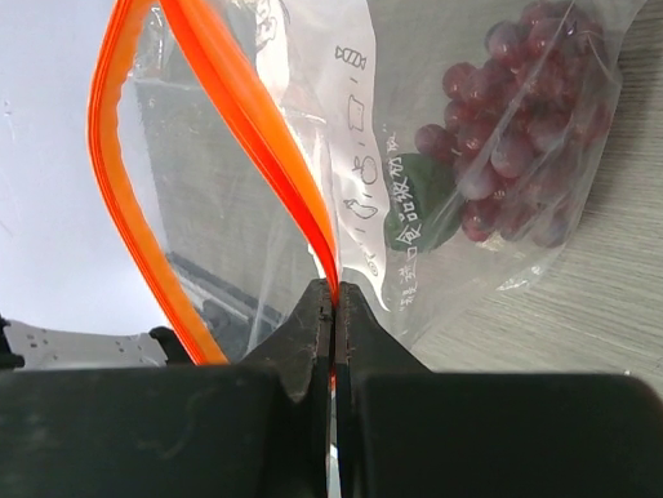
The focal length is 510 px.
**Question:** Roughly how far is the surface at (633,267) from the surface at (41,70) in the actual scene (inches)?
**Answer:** 32.4

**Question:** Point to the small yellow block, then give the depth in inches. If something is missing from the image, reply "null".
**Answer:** null

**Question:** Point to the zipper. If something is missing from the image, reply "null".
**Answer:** (280,168)

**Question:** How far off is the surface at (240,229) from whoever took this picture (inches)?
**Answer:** 25.4

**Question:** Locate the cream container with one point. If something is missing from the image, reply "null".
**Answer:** null

